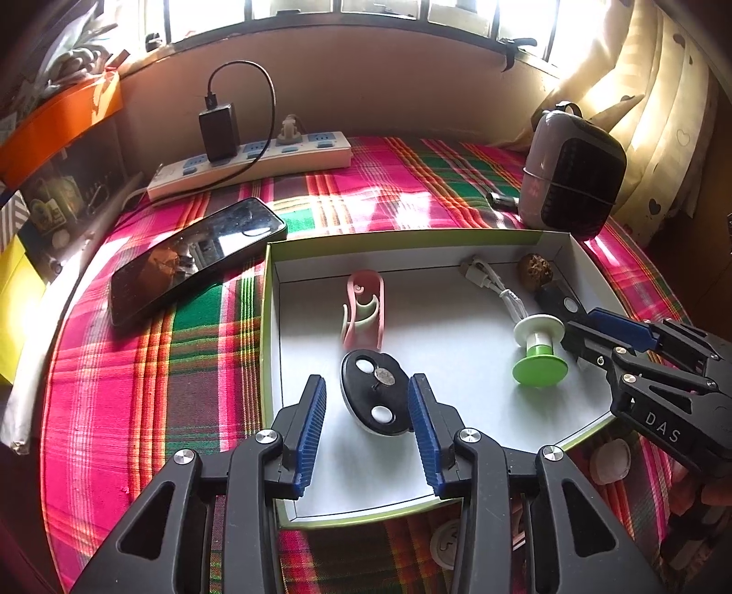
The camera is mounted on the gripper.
- How far does the camera sit from the spot at (510, 363)?
Options: 0.047 m | 0.155 m | 0.026 m | 0.085 m
- 0.155 m
- How far does the camera sit from the spot at (251, 199)?
Options: 0.462 m | 0.233 m
- 0.233 m
- How far does the camera sit from the spot at (160, 323)?
Options: 0.069 m | 0.159 m | 0.105 m
- 0.159 m
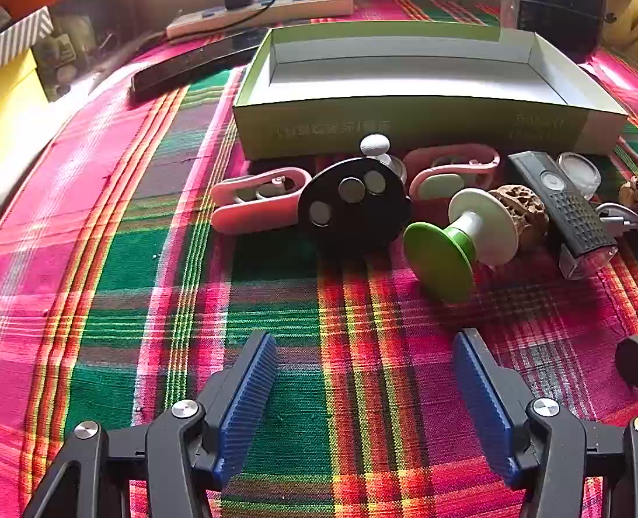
- How far does the camera sit from the spot at (238, 67)?
Options: 0.294 m | 0.418 m
- 0.294 m
- How far does the camera sit from the spot at (438, 174)?
Options: 0.152 m | 0.302 m | 0.214 m
- 0.152 m
- How far does the camera sit from the spot at (376, 462)?
Options: 0.100 m | 0.207 m
- 0.100 m
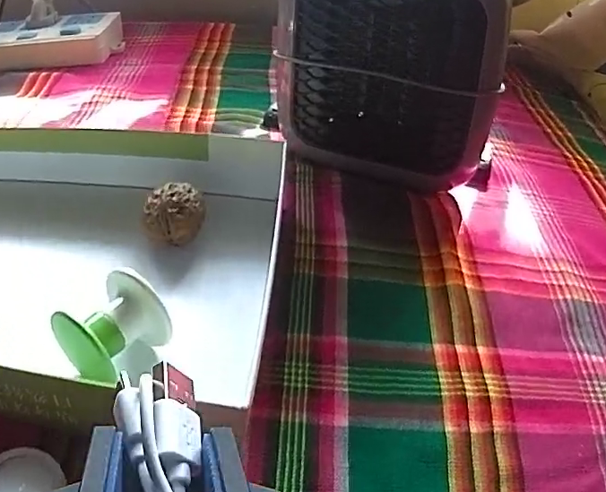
- How far does the camera sit from the spot at (6, 14)?
Options: 0.180 m | 0.542 m | 0.313 m | 0.941 m
- 0.542 m
- How far does the camera sit from the spot at (506, 194)?
Options: 0.321 m | 0.645 m | 0.160 m | 0.080 m
- 0.321 m
- How far does the camera sit from the spot at (588, 219)?
Options: 1.425 m | 0.671 m | 0.149 m | 0.316 m
- 0.316 m
